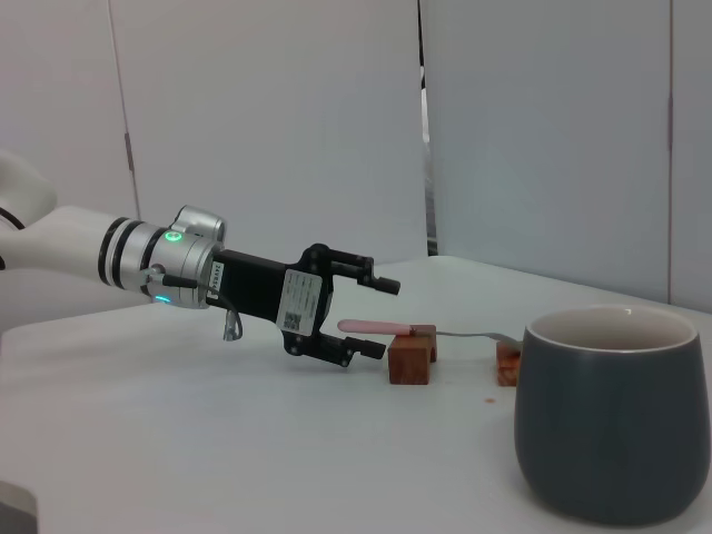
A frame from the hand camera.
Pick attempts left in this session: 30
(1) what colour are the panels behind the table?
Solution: The panels are a pale grey-white.
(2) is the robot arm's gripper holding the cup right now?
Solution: No, it isn't.
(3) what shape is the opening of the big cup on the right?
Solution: The cup's opening is round.
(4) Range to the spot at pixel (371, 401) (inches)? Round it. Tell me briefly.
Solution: Estimated at 19 inches.
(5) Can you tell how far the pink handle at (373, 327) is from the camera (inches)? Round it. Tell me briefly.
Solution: I'd say 21 inches.
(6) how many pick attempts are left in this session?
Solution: There are 30 pick attempts left.
